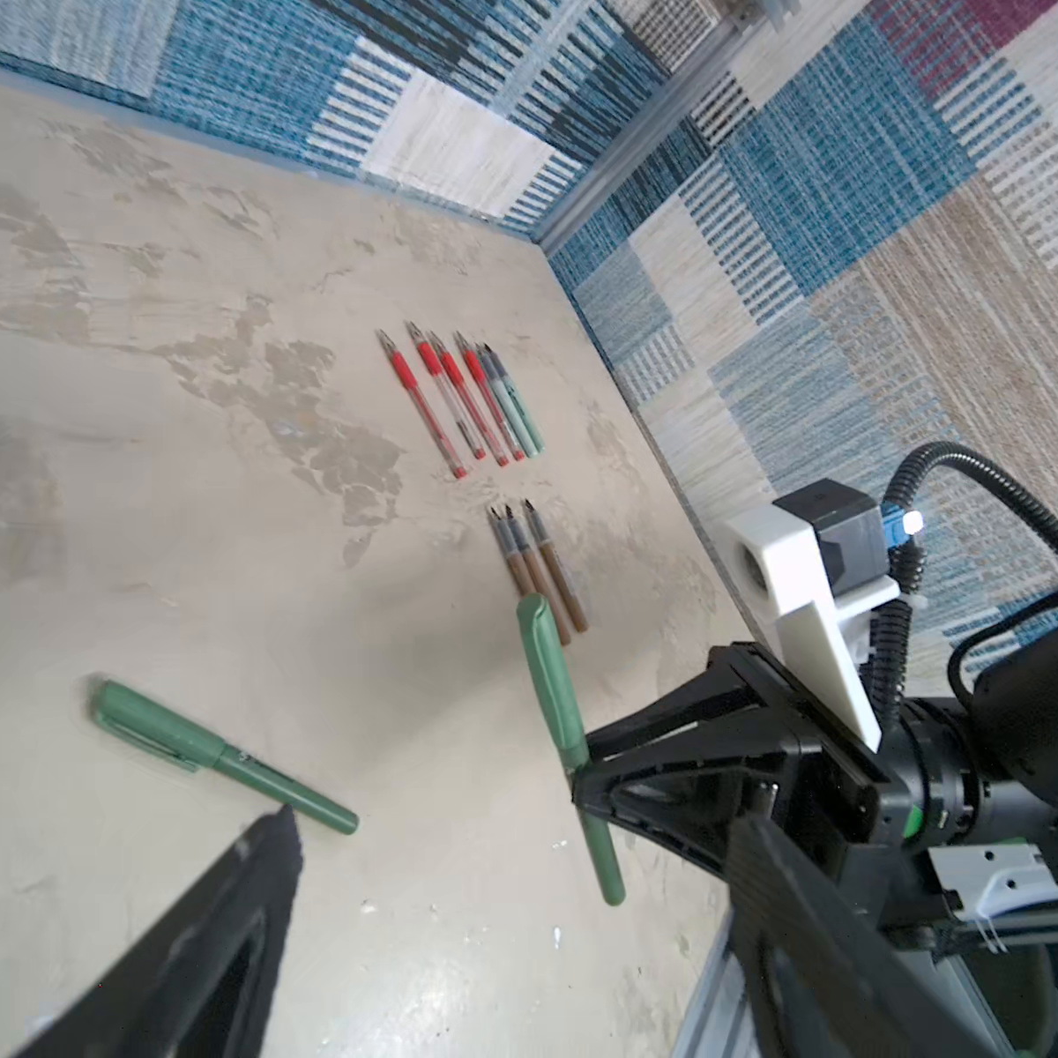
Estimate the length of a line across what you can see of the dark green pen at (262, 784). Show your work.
Physical span ≈ 13.5 cm
Opposite edges: (95, 697), (353, 832)
Span in the image = √((353 − 95)² + (832 − 697)²) = 291 px
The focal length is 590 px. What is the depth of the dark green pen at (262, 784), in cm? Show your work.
Depth = focal length × physical span ÷ span in the image = 590 × 13.5 ÷ 291 = 27.4 cm
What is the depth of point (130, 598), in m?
0.290
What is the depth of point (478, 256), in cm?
71.9
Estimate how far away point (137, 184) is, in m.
0.406
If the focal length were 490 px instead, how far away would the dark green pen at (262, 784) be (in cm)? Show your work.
Depth = focal length × physical span ÷ span in the image = 490 × 13.5 ÷ 291 = 22.7 cm
